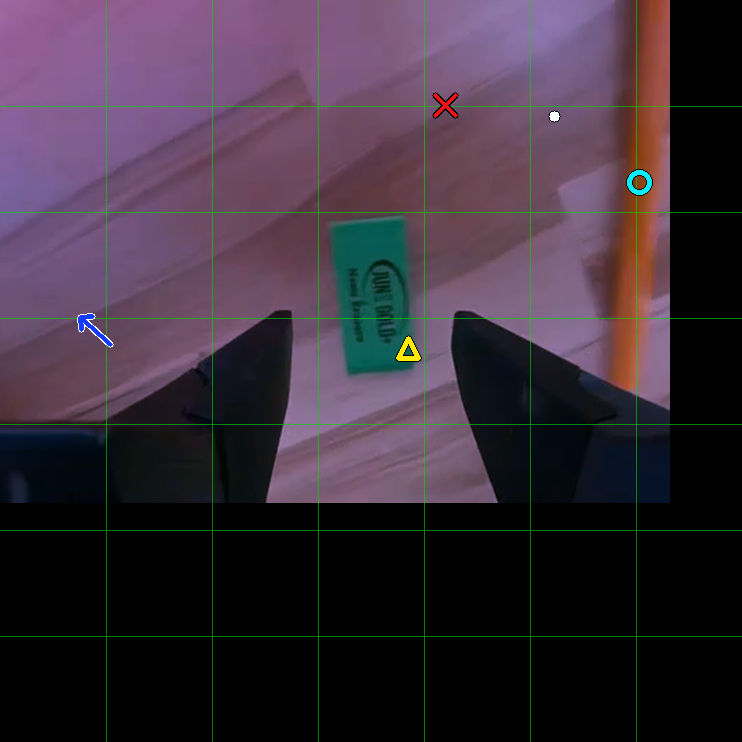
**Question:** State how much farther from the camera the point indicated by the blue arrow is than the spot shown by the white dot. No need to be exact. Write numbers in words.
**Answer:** Two centimetres.

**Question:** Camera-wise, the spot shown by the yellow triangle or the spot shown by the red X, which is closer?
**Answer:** The spot shown by the red X.

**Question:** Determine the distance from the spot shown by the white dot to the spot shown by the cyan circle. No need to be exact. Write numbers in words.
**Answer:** Three centimetres.

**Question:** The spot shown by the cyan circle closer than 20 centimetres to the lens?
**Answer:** Yes.

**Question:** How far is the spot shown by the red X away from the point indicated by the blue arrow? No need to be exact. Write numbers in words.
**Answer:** Twelve centimetres.

